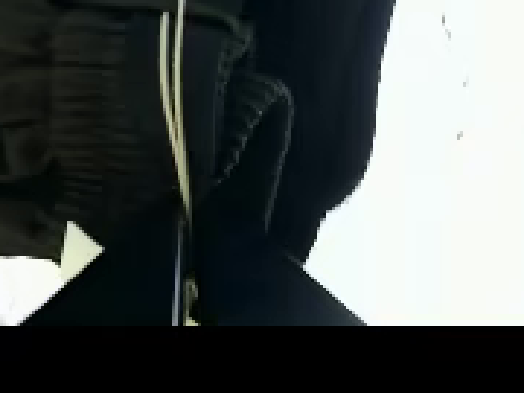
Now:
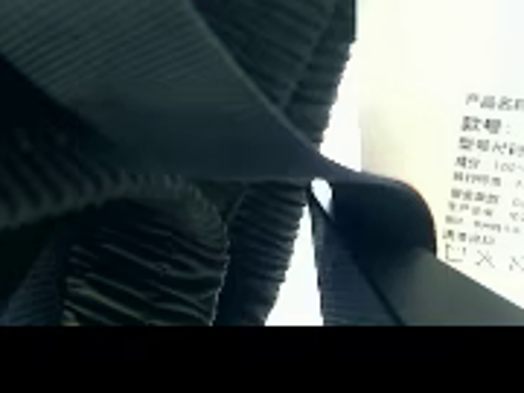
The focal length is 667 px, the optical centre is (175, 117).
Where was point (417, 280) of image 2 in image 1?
on the gripper
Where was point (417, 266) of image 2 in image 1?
on the gripper
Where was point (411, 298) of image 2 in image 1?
on the gripper
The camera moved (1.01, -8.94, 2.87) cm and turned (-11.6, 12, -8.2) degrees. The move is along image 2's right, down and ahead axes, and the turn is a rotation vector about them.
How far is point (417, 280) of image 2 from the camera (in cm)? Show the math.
In image 1: it moves with the camera, so can't triangulate
Depth ~ 11.3 cm
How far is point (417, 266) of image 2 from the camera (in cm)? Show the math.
In image 1: it moves with the camera, so can't triangulate
Depth ~ 11.8 cm
